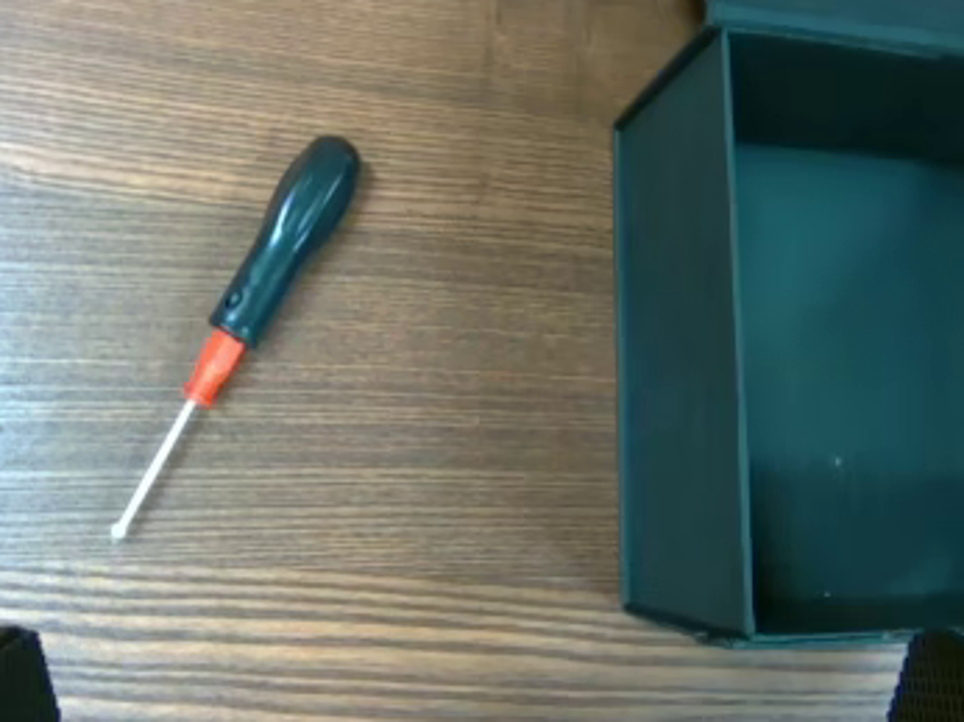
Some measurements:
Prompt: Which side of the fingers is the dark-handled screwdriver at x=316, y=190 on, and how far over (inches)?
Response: Left: 2.1 inches

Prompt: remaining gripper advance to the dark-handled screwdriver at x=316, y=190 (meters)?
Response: Approx. 0.216 meters

